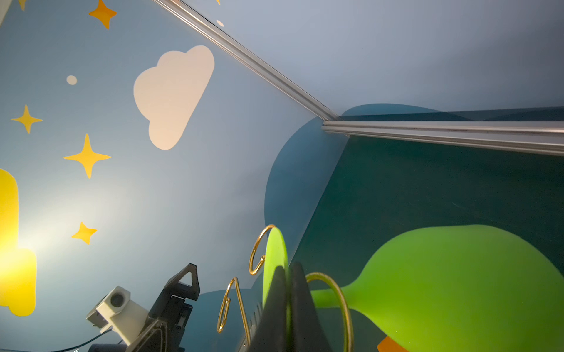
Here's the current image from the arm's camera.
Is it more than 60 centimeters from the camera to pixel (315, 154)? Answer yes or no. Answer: yes
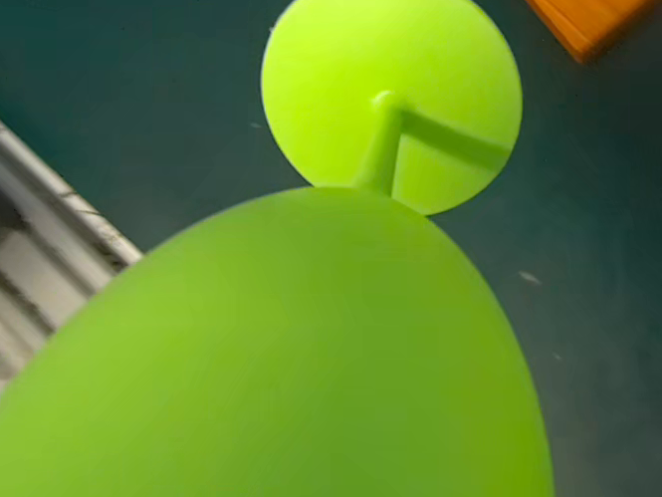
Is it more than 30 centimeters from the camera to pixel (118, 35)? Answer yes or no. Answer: yes
